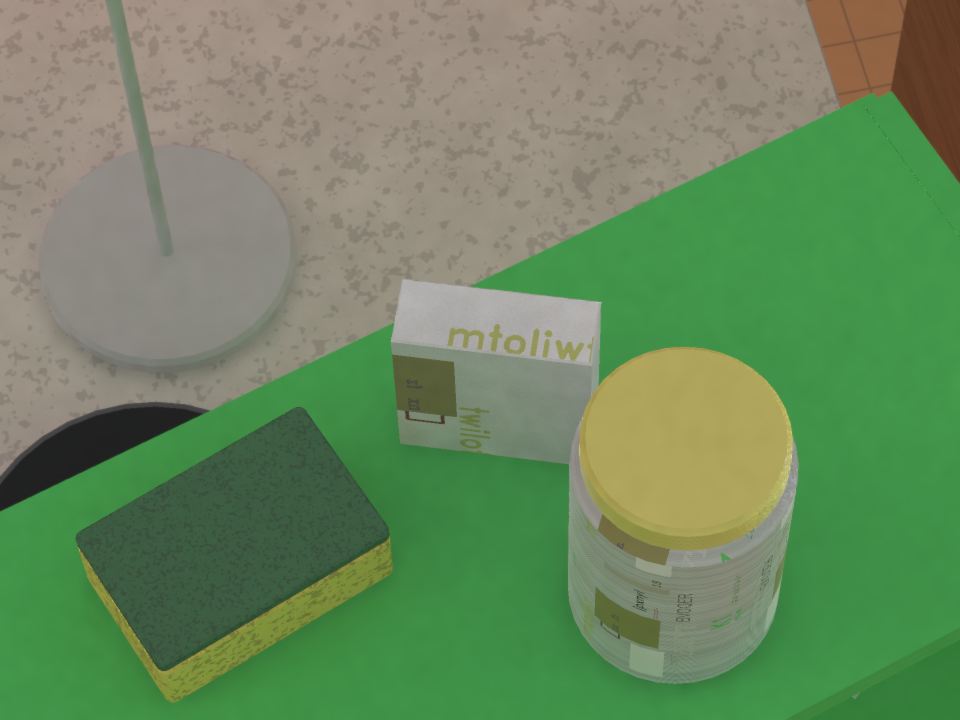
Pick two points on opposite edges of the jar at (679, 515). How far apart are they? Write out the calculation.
True span: about 7.8 cm
Edges: (569, 510), (790, 520)
Span in pixels = sqrt((790 - 569)^2 + (520 - 510)^2) = 221 px
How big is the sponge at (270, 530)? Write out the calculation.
True span: about 10.3 cm
Edges: (117, 622), (354, 481)
Span in pixels = sqrt((354 - 117)^2 + (622 - 481)^2) = 276 px
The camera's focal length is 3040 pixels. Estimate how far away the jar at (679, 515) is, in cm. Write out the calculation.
Distance = focal length * true span / span in pixels = 3040 * 7.8 / 221 = 107.3 cm
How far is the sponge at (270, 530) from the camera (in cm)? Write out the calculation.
Distance = focal length * true span / span in pixels = 3040 * 10.3 / 276 = 113.4 cm
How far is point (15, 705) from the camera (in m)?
1.14
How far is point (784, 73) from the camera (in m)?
1.87
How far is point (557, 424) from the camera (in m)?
1.16
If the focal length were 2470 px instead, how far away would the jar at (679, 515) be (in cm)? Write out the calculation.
Distance = focal length * true span / span in pixels = 2470 * 7.8 / 221 = 87.2 cm
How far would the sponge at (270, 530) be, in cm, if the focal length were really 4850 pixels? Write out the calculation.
Distance = focal length * true span / span in pixels = 4850 * 10.3 / 276 = 181.0 cm
